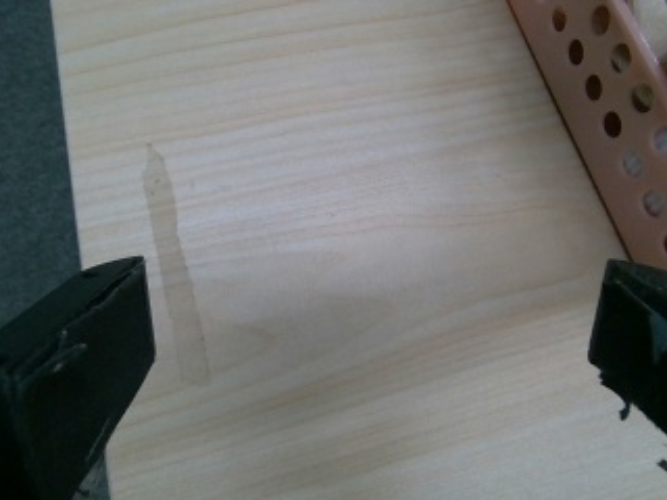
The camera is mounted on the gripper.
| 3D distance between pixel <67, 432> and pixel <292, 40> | 6.6 inches. |
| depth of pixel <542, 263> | 6.5 inches. |
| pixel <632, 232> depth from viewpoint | 6.3 inches. |
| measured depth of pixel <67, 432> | 2.5 inches. |
